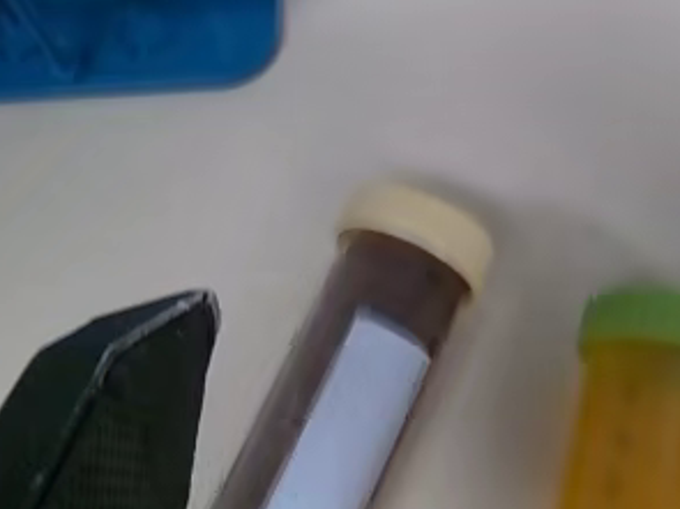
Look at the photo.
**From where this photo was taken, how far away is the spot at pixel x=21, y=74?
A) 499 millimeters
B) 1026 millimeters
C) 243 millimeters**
C

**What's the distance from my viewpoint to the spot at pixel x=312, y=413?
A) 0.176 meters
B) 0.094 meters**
A

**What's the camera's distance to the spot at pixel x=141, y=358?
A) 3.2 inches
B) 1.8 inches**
A

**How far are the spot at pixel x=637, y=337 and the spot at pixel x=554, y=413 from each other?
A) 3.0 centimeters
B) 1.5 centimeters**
A

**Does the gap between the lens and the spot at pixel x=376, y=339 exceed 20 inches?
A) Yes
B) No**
B

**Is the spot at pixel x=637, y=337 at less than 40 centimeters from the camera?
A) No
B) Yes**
B

